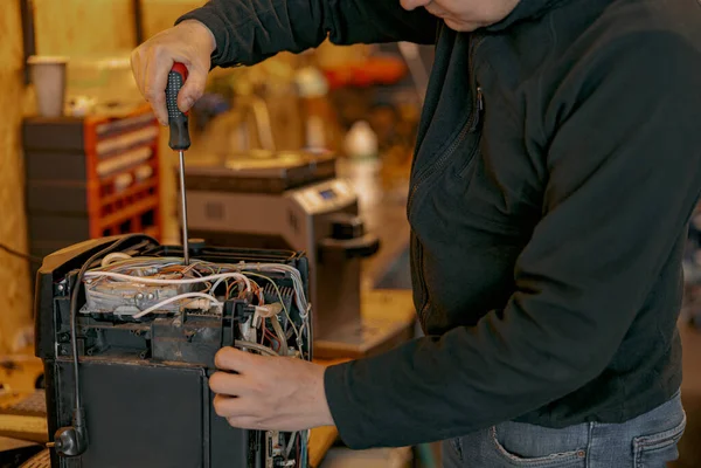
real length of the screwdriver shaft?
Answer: 0.4 feet
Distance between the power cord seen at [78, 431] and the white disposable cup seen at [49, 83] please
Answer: 3.4 feet
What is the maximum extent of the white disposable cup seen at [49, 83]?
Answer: 0.3 feet
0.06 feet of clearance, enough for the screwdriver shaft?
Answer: Yes
